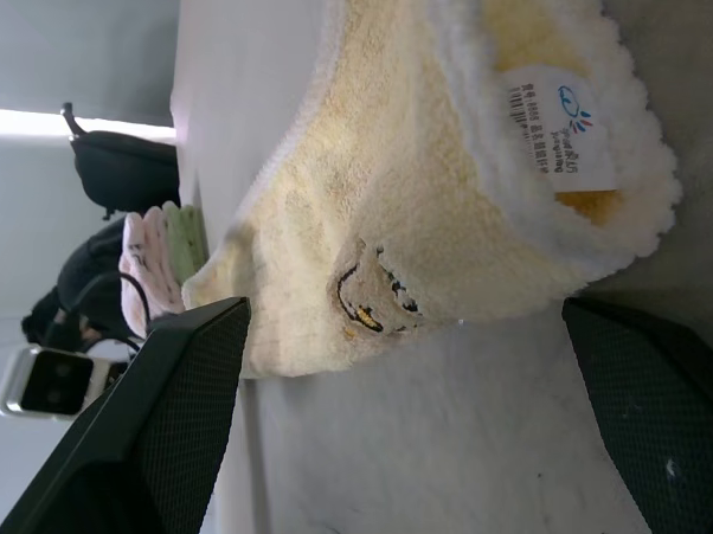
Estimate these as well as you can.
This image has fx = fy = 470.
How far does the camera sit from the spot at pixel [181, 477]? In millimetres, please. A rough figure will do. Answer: 66 mm
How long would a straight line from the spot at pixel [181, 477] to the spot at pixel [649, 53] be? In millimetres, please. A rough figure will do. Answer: 99 mm
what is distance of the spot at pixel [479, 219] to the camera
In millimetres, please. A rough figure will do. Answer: 76 mm
